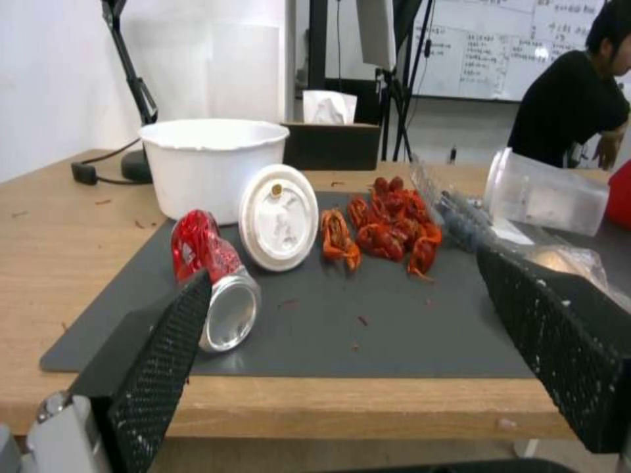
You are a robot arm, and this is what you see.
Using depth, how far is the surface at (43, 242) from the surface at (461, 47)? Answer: They're about 2697 mm apart.
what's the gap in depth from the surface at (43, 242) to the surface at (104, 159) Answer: It's 294 mm farther away.
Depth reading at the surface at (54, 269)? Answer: Around 363 mm.
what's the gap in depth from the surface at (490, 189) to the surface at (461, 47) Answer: 1902 mm, approximately.
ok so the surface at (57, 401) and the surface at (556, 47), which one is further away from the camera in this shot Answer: The more distant is the surface at (556, 47).
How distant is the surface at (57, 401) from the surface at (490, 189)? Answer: That's roughly 548 mm.
